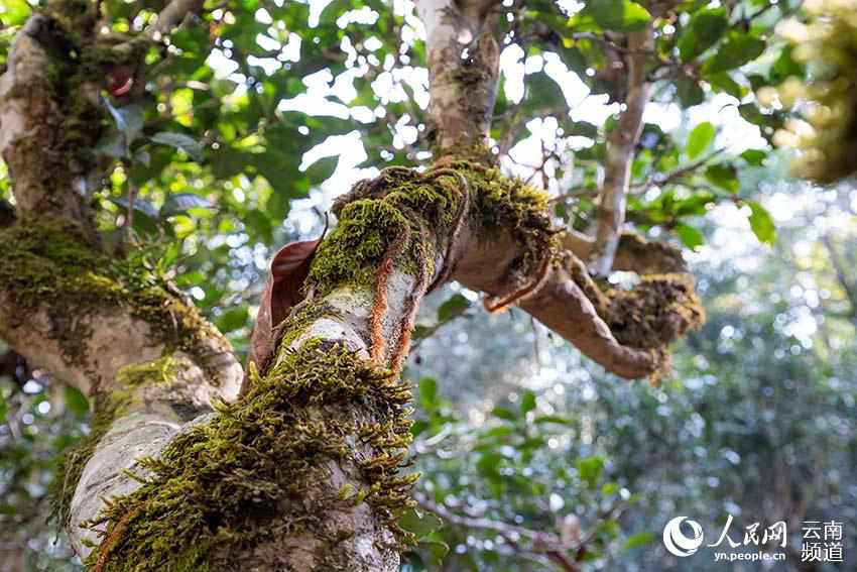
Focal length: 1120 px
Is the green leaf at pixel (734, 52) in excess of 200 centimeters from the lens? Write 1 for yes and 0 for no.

0

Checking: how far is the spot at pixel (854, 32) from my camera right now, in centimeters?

57.3 centimeters

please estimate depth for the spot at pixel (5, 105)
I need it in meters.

1.106 meters

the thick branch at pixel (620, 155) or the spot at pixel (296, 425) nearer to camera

the spot at pixel (296, 425)

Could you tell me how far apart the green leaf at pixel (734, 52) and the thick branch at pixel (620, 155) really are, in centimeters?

16.2 centimeters

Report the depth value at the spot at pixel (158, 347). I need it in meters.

0.976 meters

